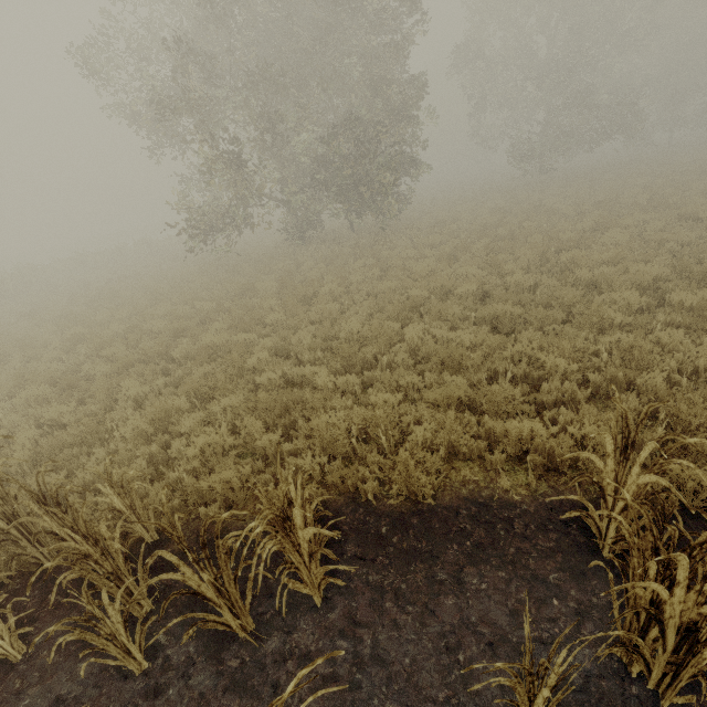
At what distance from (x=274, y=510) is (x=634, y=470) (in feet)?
9.59

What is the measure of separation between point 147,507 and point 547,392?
5.92 m

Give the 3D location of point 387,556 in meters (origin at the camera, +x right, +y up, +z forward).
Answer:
(0.38, -2.26, 3.94)

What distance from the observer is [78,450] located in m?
6.30

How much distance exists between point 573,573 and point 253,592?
3.30m

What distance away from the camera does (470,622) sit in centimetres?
327

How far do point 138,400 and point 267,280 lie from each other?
8127 mm

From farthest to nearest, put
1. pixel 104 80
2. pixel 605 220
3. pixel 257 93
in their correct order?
pixel 104 80
pixel 257 93
pixel 605 220

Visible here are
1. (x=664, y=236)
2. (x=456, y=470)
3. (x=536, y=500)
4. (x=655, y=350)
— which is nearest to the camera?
(x=536, y=500)

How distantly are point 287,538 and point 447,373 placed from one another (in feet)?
13.5

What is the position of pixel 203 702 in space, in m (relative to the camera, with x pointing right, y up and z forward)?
(-1.31, -3.06, 3.10)

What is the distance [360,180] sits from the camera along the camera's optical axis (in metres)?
15.9

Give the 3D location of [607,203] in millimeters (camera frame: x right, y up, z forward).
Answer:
(11296, 6669, 15750)

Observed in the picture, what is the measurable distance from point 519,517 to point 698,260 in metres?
9.78

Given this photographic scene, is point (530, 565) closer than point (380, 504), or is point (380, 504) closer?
point (530, 565)

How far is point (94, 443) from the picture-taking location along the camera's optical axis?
260 inches

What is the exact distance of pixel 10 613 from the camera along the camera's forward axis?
3.61 m

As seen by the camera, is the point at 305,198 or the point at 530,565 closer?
the point at 530,565

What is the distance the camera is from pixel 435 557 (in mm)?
3844

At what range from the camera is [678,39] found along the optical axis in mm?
31266

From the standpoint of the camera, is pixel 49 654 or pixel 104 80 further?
pixel 104 80

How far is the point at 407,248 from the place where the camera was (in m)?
14.9

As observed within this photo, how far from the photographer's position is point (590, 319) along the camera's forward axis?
270 inches
